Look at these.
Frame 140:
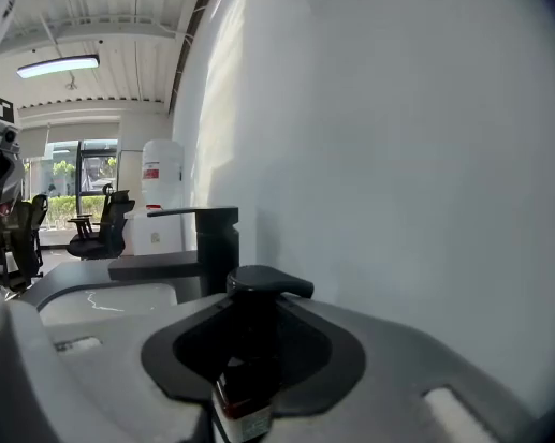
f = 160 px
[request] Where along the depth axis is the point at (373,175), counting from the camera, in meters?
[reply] 0.10
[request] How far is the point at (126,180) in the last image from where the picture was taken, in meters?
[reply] 1.97
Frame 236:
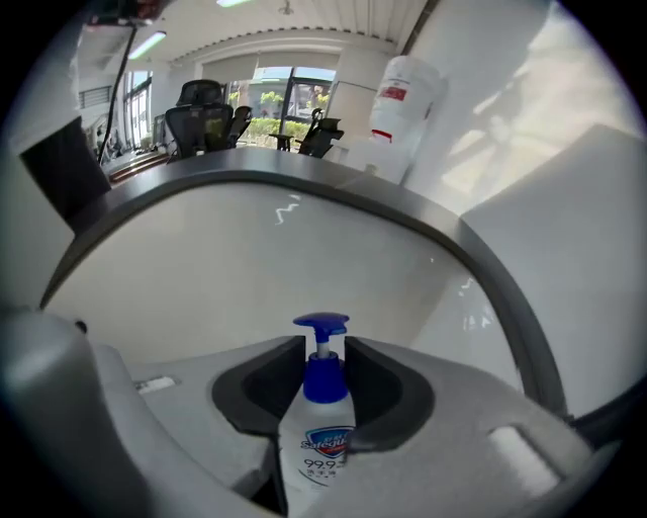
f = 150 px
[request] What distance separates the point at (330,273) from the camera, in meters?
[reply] 0.15
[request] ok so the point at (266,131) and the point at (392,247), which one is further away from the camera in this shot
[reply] point at (266,131)
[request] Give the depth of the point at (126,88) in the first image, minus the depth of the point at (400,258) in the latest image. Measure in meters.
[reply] 1.35
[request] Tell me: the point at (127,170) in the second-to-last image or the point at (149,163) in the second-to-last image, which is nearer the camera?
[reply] point at (149,163) in the second-to-last image
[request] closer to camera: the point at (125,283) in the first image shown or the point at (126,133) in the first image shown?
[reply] point at (125,283) in the first image shown
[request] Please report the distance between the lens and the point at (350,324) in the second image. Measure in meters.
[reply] 0.14
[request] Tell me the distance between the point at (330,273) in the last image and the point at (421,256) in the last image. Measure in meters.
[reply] 0.10
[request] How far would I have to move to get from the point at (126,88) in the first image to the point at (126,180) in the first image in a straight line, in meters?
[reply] 1.65
